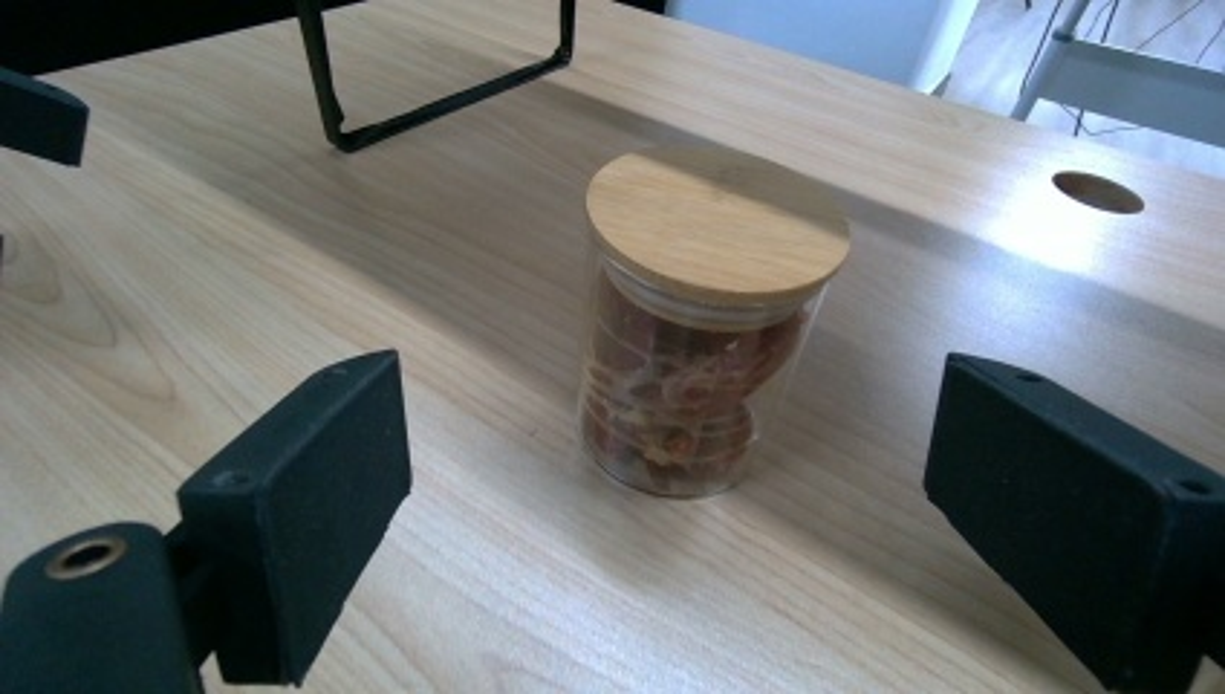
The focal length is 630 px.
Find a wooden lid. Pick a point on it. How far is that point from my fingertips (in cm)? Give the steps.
Where the fingertips would meet: pixel (660, 382), depth: about 11.2 cm
Wooden lid: pixel (720, 226), depth: about 15.5 cm
Forward = object depth - fingertip depth = 15.5 - 11.2 = 4.3 cm
Right of the fingertips: about 1.8 cm
Down from the fingertips: about -3.6 cm
Distance = sqrt(forward^2 + right^2 + down^2) = sqrt(4.3^2 + 1.8^2 + (-3.6)^2) = 5.9 cm
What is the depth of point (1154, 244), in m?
0.338
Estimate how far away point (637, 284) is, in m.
0.147
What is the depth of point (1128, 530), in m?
0.065
